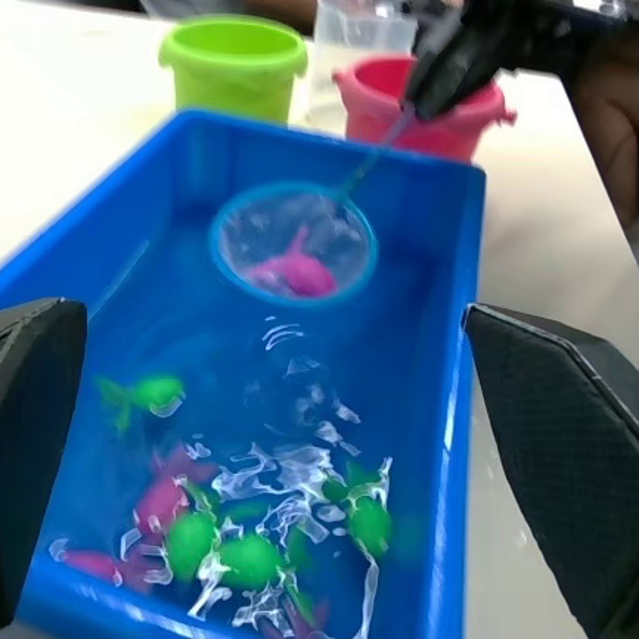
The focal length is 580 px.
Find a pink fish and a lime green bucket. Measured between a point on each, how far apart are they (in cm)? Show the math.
Pink fish: pixel (127, 573), depth ≈ 20.8 cm
Lime green bucket: pixel (236, 64), depth ≈ 42.5 cm
Offset in the image plane ≈ 26.8 cm
Depth offset = 42.5 - 20.8 = 21.7 cm
Total distance = sqrt(offset in the image plane^2 + depth offset^2) = sqrt(26.8^2 + 21.7^2) = 34.5 cm
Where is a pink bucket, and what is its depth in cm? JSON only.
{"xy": [374, 118], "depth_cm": 38.6}
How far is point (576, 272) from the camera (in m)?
0.423
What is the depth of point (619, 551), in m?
0.063
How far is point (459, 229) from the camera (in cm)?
29.6
